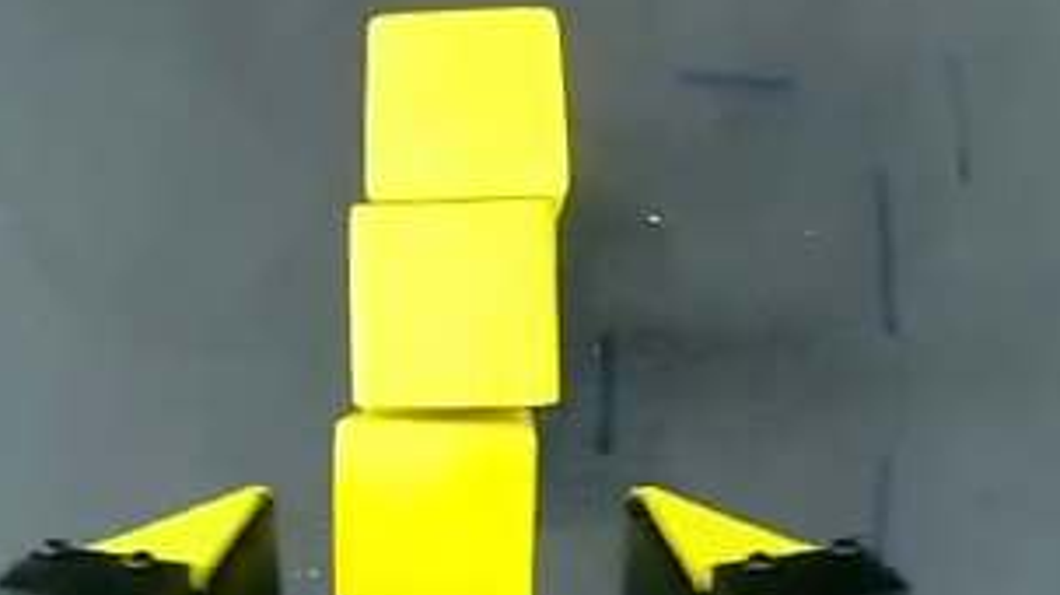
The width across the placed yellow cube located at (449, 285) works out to 1.2 in.
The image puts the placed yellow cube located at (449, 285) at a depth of 4.2 in.
